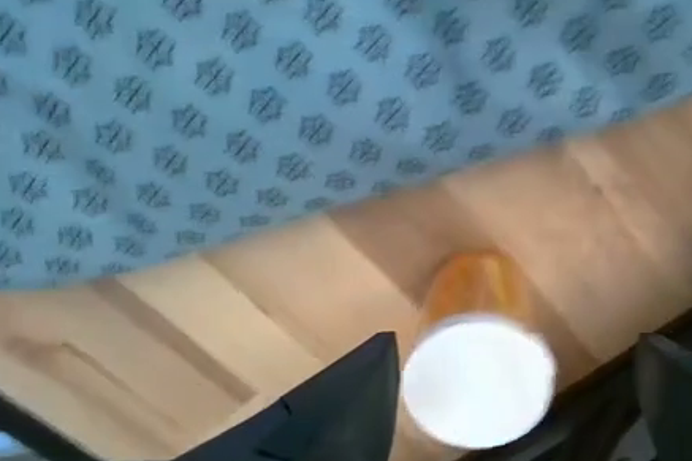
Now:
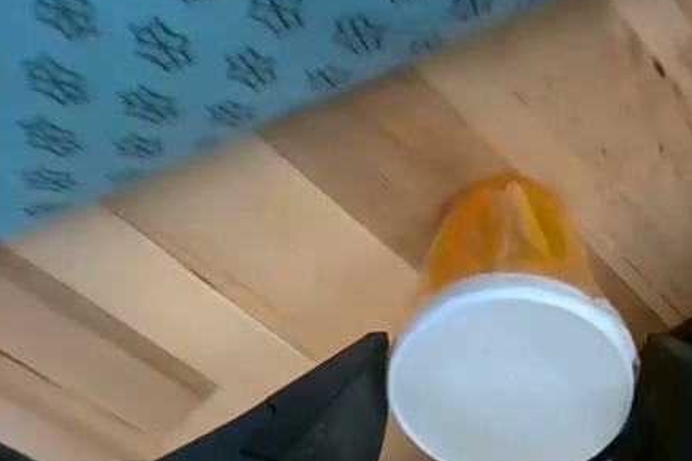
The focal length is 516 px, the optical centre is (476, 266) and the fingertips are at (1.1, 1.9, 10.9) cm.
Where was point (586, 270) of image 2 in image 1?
[530, 314]
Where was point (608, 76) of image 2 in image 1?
[564, 193]
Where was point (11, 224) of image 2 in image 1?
[125, 263]
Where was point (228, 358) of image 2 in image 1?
[268, 371]
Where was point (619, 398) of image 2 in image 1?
[542, 397]
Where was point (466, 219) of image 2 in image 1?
[455, 277]
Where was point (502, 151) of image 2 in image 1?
[487, 233]
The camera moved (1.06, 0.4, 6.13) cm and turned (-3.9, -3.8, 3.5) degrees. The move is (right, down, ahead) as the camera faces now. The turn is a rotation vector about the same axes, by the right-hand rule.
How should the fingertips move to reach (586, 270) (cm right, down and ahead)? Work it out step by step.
Same point in image 1: (530, 314)
Lens distortion: small, but the point shifts too little to triangulate reliably
Depth ≈ 10.9 cm
Right of the camera = (x − centre x) × depth ÷ focal length = (586 − 476) × 10.9 ÷ 516 = 2.3 cm
Down from the camera = (y − centre y) × depth ÷ focal length = (270 − 266) × 10.9 ÷ 516 = 0.1 cm
From the fingertips = (right, down, depth) − fingertips = (2.3, 0.1, 10.9) − (1.1, 1.9, 10.9) = (1.2, -1.8, 0.0) cm
Is that point where the fingertips would close? maybe
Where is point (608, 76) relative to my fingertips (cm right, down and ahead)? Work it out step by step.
Same point in image 1: (564, 193)
Lens distortion: small
With the camera's turn undone = (564, 193) rotated by (3.9, 3.8, -3.5) degrees = (595, 149)
Parallax in y = 149 − 76 = 73 px
Pixels from centre = 149 − 266 = -117 px
Depth = (focal length × move down − pixels from centre × move ahead) ÷ parallax = (516 × 0.4 − (-117) × 6.13) ÷ 73 = (206.4 − (-717.21)) ÷ 73 = 923.61 ÷ 73 = 12.7 cm
Right of the camera = (x − centre x) × depth ÷ focal length = (608 − 476) × 12.7 ÷ 516 = 3.2 cm
Down from the camera = (y − centre y) × depth ÷ focal length = (76 − 266) × 12.7 ÷ 516 = -4.7 cm
From the fingertips = (right, down, depth) − fingertips = (3.2, -4.7, 12.7) − (1.1, 1.9, 10.9) = (2.1, -6.6, 1.8) cm
Is that point where the fingertips would close? no
